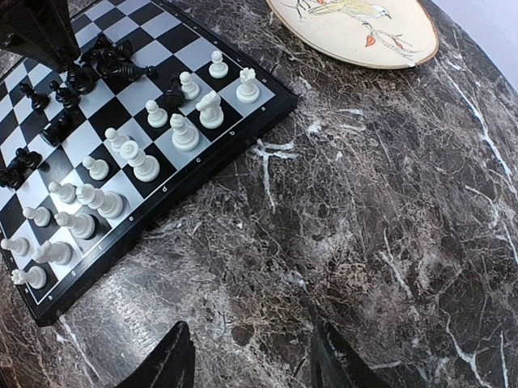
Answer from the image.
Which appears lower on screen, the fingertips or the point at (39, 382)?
In the image, the point at (39, 382) appears lower than the fingertips.
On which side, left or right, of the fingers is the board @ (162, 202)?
Left.
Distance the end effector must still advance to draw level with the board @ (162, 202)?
Around 0.103 metres to go.
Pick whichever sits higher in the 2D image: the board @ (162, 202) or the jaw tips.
The board @ (162, 202) is higher in the 2D image.
